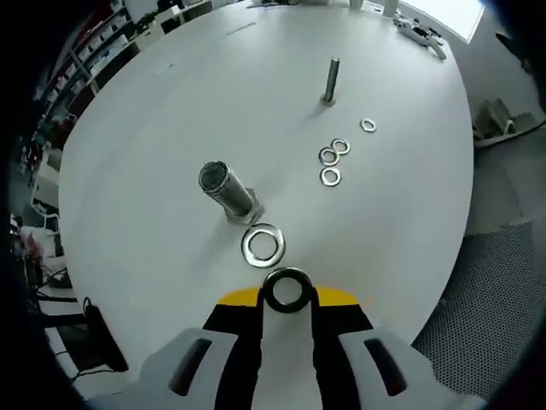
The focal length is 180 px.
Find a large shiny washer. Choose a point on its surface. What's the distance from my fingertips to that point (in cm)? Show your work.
Where the fingertips would meet: pixel (281, 278), depth: about 12.4 cm
Large shiny washer: pixel (262, 228), depth: about 14.8 cm
Forward = object depth - fingertip depth = 14.8 - 12.4 = 2.4 cm
Right of the fingertips: about -1.6 cm
Down from the fingertips: about -3.4 cm
Distance = sqrt(forward^2 + right^2 + down^2) = sqrt(2.4^2 + (-1.6)^2 + (-3.4)^2) = 4.5 cm
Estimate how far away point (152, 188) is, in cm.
16.4
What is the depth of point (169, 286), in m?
0.137
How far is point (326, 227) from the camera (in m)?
0.147
